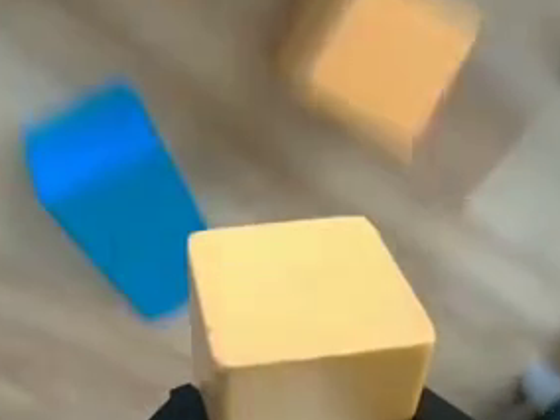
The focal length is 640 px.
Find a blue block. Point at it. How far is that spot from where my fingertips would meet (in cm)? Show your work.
Where the fingertips would meet: at (294, 413), depth ≈ 10.9 cm
Blue block: at (111, 190), depth ≈ 14.9 cm
Forward = object depth - fingertip depth = 14.9 - 10.9 = 4.0 cm
Right of the fingertips ≈ -3.9 cm
Down from the fingertips ≈ -4.5 cm
Straight-line distance = √(forward² + right² + down²) = √(4.0² + (-3.9)² + (-4.5)²) = 7.2 cm
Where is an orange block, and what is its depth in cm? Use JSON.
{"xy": [312, 328], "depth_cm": 8.2}
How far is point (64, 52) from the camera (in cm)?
15.9
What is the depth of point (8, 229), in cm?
17.8
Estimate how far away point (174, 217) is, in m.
0.163
